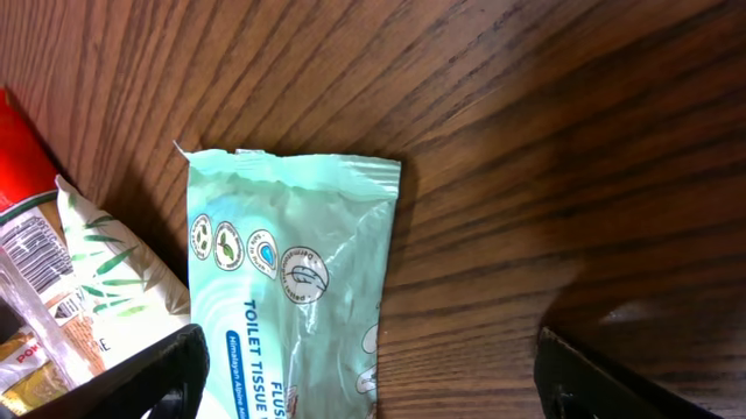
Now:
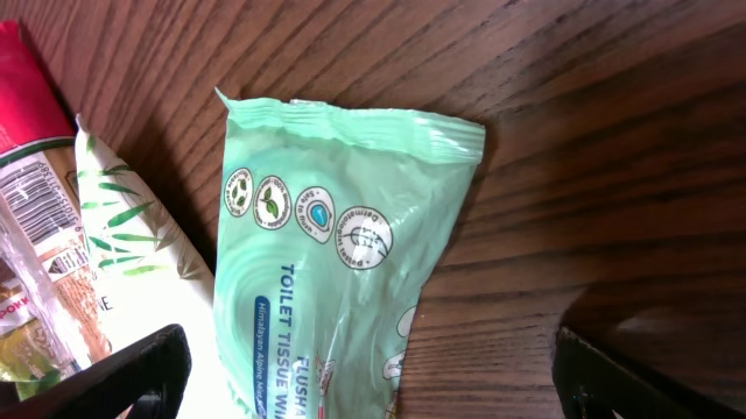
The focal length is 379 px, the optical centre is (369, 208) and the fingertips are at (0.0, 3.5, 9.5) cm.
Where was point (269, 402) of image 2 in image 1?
out of view
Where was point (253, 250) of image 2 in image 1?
[218, 290]
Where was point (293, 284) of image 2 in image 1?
[257, 318]
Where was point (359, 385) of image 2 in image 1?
[332, 403]
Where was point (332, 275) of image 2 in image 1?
[284, 309]
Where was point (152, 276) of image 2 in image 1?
[143, 315]
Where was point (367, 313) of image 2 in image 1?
[320, 340]
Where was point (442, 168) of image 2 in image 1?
[365, 205]
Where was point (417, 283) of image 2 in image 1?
[369, 305]
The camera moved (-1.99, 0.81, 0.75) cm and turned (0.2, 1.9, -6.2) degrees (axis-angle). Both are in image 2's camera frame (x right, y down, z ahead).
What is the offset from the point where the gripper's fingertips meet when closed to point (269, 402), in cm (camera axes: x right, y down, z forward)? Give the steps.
Match in image 1: out of view, so can't triangulate
Depth ≈ 11.3 cm
Right of the camera = (x - centre x) · depth / focal length = (269 - 369) · 11.3 / 379 = -3.0 cm
Down from the camera = (y - centre y) · depth / focal length = (402 - 208) · 11.3 / 379 = 5.8 cm
Offset = (right, down, depth) - fingertips = (-3.0, 5.8, 11.3) - (0.0, 3.5, 9.5) = (-3.0, 2.3, 1.8) cm
Between the fingers? no
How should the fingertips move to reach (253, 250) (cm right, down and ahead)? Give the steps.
Match in image 1: (218, 290)
Lens distortion: small
With the camera's turn undone = (218, 290) rotated by (-0.2, -1.9, 6.2) degrees = (195, 275)
Shift in x = 195 - 253 = -58 px
Pixels from centre = 195 - 369 = -174 px
Depth = (focal length · move right - pixels from centre · move ahead) / shift = (379 · (-1.99) - (-174) · 0.75) / (-58) = (-754.21 - (-130.5)) / (-58) = -623.71 / (-58) = 10.8 cm
Right of the camera = (x - centre x) · depth / focal length = (253 - 369) · 10.8 / 379 = -3.3 cm
Down from the camera = (y - centre y) · depth / focal length = (250 - 208) · 10.8 / 379 = 1.2 cm
Offset = (right, down, depth) - fingertips = (-3.3, 1.2, 10.8) - (0.0, 3.5, 9.5) = (-3.3, -2.3, 1.3) cm
Between the fingers? no
